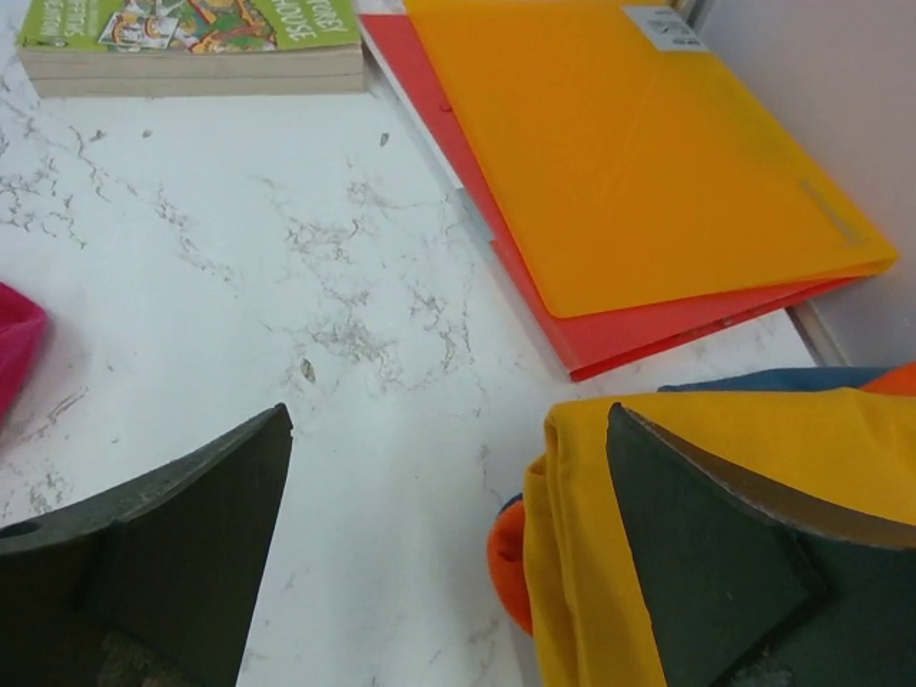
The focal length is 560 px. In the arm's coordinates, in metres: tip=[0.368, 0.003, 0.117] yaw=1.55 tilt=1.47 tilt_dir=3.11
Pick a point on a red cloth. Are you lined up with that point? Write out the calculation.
Red cloth: at (23, 321)
Where the gripper would land if lowered straight down: (417, 534)
Offset right in the picture ≈ -0.181 m
Offset up in the picture ≈ 0.084 m
Picture right, in the arm's axes = (cos(yaw), sin(yaw)) = (cos(1.55), sin(1.55)) = (0.021, 1.000)
Picture up, in the arm's axes = (-sin(yaw), cos(yaw)) = (-1.000, 0.021)
Move = offset right · picture right + offset up · picture up = -0.181 · (0.021, 1.000) + 0.084 · (-1.000, 0.021) = (-0.088, -0.179) m
Goal = tip + move = (0.368, 0.003) + (-0.088, -0.179) = (0.280, -0.176) m
Length of the move = √((-0.088)² + (-0.179)²) = 0.199 m
Lined up (within 0.02 m)? 0.199 ≥ 0.02, so no
